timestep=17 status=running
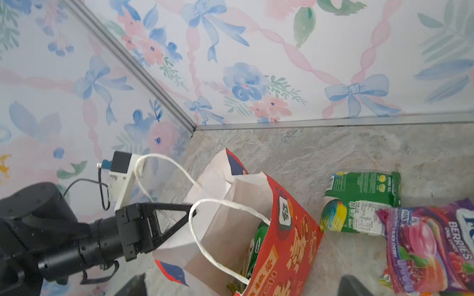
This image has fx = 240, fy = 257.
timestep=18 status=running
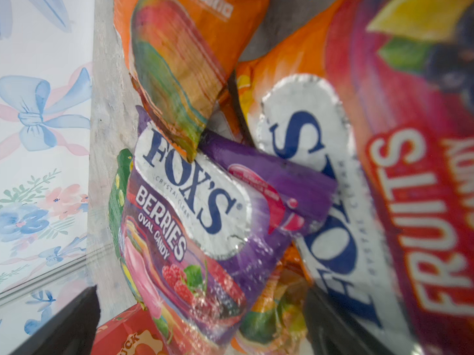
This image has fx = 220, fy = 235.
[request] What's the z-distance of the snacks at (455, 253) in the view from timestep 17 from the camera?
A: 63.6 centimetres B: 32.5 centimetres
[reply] B
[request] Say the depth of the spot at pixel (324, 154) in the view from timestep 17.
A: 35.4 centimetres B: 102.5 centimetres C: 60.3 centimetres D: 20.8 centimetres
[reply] C
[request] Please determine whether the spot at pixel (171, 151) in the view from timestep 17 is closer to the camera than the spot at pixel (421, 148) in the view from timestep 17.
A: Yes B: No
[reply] B
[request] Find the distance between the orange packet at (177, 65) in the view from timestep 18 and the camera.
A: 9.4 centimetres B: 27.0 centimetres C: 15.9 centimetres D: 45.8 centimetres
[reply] A
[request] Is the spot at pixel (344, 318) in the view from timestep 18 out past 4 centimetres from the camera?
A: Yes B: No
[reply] A
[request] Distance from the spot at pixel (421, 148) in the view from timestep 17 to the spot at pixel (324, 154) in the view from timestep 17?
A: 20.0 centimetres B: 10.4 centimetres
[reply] A
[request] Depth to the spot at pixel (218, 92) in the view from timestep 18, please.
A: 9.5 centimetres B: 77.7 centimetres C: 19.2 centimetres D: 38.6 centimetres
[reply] A
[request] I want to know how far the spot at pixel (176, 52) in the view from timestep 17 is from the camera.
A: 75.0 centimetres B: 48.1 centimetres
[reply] A
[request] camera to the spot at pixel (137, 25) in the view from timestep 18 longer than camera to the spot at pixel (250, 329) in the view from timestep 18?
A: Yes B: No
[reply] B
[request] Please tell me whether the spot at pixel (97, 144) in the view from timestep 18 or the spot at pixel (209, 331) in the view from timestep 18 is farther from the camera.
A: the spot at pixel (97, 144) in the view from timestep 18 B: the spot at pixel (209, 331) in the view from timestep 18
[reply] A
